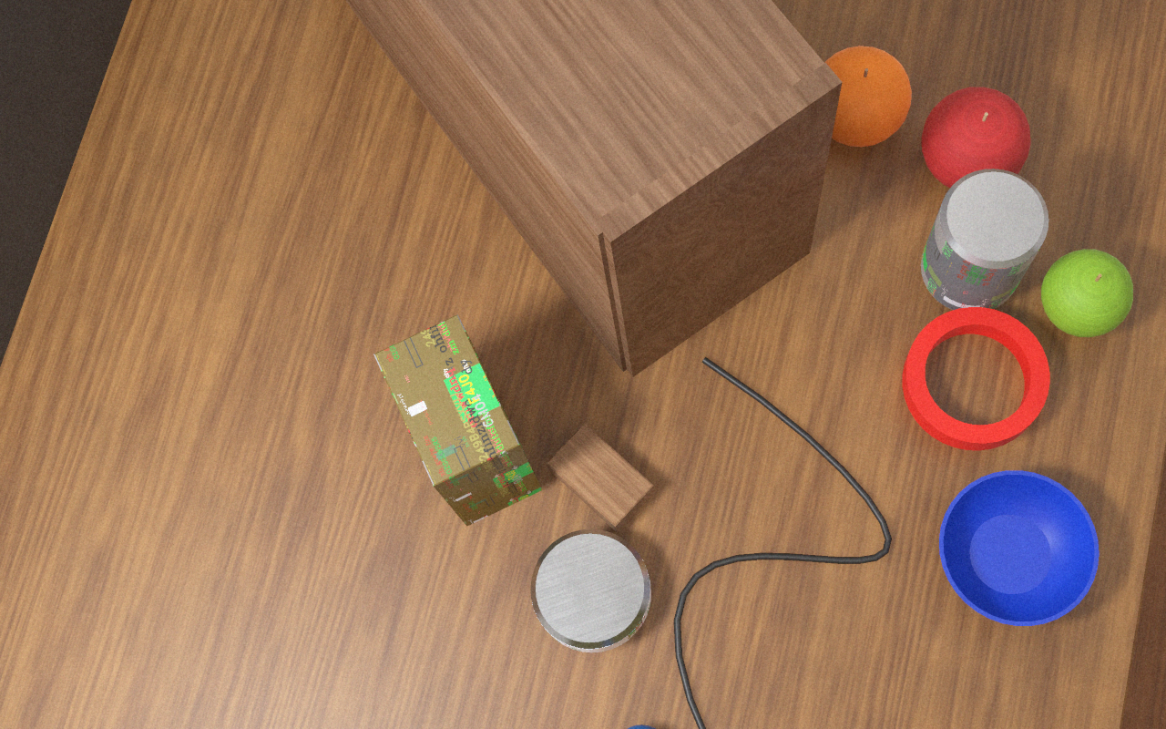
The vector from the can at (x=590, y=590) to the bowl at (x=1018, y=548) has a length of 309 mm.
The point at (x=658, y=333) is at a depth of 1128 mm.
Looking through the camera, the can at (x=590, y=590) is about 1111 mm away.
